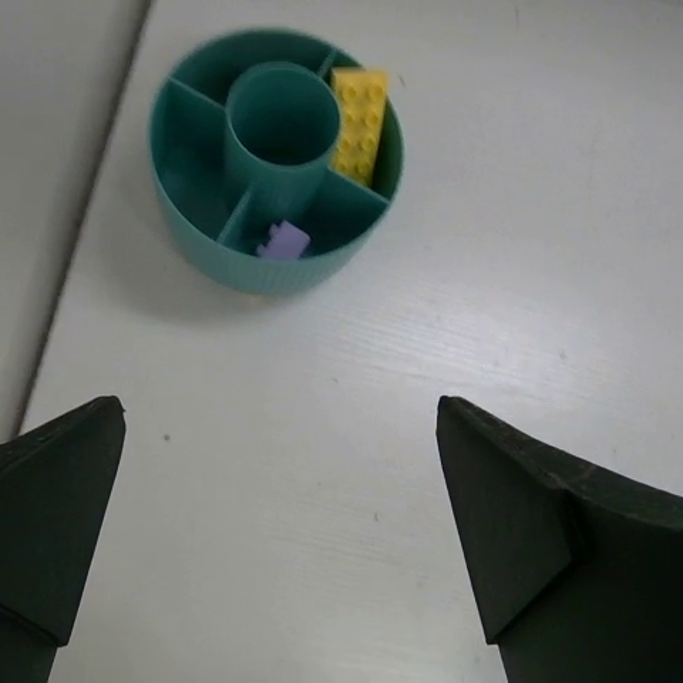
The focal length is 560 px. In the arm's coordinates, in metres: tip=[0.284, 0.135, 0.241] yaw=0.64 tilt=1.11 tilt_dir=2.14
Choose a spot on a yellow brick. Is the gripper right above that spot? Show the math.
Yellow brick: at (360, 91)
Spot straight below the gripper: (237, 447)
Gap right in the image ~ 0.061 m
Gap up in the image ~ 0.196 m
Image right, in the arm's axes = (cos(yaw), sin(yaw)) = (cos(0.64), sin(0.64)) = (0.802, 0.597)
Image up, in the arm's axes = (-sin(yaw), cos(yaw)) = (-0.597, 0.802)
Move = gap right * image right + gap up * image up = 0.061 * (0.802, 0.597) + 0.196 * (-0.597, 0.802) = (-0.068, 0.194) m
New position = tip + move = (0.284, 0.135) + (-0.068, 0.194) = (0.216, 0.329) m
Distance to move = sqrt((-0.068)**2 + 0.194**2) = 0.206 m
Lined up (within 0.02 m)? 0.206 >= 0.02, so no
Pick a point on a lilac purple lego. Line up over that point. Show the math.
Lilac purple lego: at (285, 245)
Spot straight below the gripper: (237, 447)
Gap right in the image ~ 0.023 m
Gap up in the image ~ 0.118 m
Image right, in the arm's axes = (cos(yaw), sin(yaw)) = (cos(0.64), sin(0.64)) = (0.802, 0.597)
Image up, in the arm's axes = (-sin(yaw), cos(yaw)) = (-0.597, 0.802)
Move = gap right * image right + gap up * image up = 0.023 * (0.802, 0.597) + 0.118 * (-0.597, 0.802) = (-0.052, 0.108) m
New position = tip + move = (0.284, 0.135) + (-0.052, 0.108) = (0.232, 0.243) m
Distance to move = sqrt((-0.052)**2 + 0.108**2) = 0.120 m
Lined up to begin with (within 0.02 m)? 0.120 >= 0.02, so no
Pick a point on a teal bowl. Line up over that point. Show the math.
Teal bowl: at (212, 128)
Spot straight below the gripper: (237, 447)
Gap right in the image ~ -0.022 m
Gap up in the image ~ 0.188 m
Image right, in the arm's axes = (cos(yaw), sin(yaw)) = (cos(0.64), sin(0.64)) = (0.802, 0.597)
Image up, in the arm's axes = (-sin(yaw), cos(yaw)) = (-0.597, 0.802)
Move = gap right * image right + gap up * image up = -0.022 * (0.802, 0.597) + 0.188 * (-0.597, 0.802) = (-0.130, 0.138) m
New position = tip + move = (0.284, 0.135) + (-0.130, 0.138) = (0.154, 0.273) m
Distance to move = sqrt((-0.130)**2 + 0.138**2) = 0.190 m
Lined up to begin with (within 0.02 m)? 0.190 >= 0.02, so no
